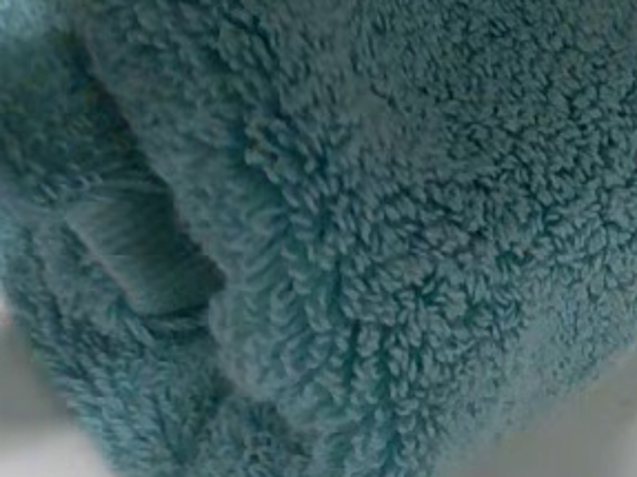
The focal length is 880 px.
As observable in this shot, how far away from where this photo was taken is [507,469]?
0.125 m

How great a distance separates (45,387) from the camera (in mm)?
121

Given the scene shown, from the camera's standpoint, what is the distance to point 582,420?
136mm

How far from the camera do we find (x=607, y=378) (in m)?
0.144
